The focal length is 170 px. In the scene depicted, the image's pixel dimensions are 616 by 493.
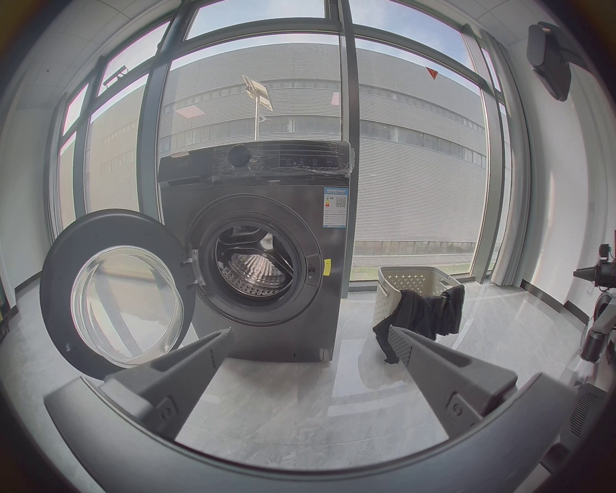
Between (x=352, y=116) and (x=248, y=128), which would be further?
(x=248, y=128)

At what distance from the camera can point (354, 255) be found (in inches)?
48.13

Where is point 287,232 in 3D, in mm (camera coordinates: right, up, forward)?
(-57, 40, 479)

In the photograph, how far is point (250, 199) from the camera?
440 millimetres

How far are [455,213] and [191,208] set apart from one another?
5.860 feet

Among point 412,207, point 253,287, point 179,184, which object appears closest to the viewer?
point 179,184

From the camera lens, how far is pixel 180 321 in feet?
1.165

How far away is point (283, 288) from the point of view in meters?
0.566

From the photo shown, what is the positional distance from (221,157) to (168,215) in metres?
0.265

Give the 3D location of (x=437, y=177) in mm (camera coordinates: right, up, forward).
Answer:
(1026, 550, 1045)

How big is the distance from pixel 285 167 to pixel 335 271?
33.3cm

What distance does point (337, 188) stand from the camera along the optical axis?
434mm

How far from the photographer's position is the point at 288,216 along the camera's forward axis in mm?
459

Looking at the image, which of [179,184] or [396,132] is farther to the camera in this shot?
[396,132]

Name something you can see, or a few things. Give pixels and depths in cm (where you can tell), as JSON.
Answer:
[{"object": "grey washing machine", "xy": [257, 251]}, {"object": "cream laundry basket", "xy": [413, 280], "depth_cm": 82.8}]

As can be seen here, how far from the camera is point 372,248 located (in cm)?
121.2

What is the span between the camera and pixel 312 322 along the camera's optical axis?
0.569m

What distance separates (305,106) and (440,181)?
1153mm
